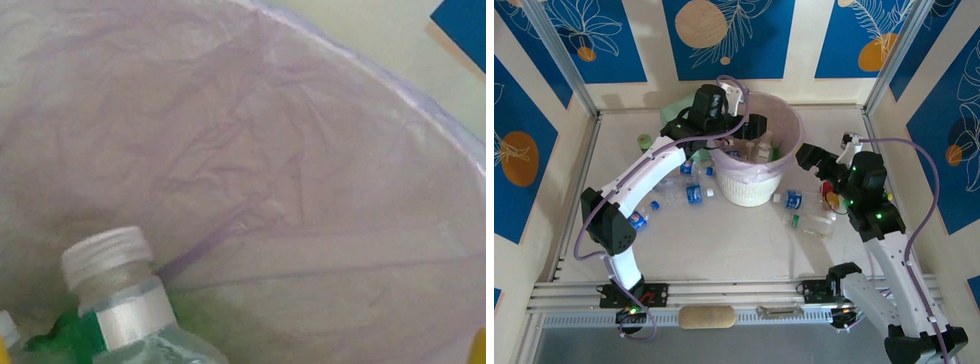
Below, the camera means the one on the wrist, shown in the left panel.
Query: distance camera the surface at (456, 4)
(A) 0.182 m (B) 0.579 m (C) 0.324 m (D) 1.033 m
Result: B
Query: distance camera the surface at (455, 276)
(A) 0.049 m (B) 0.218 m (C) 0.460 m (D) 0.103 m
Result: B
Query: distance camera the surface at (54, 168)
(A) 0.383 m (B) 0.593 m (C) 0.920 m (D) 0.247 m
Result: D
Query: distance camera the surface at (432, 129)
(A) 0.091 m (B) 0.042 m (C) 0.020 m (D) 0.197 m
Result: D
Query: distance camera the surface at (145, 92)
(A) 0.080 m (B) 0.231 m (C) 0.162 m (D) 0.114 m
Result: B
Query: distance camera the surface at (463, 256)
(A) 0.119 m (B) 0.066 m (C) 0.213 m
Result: C
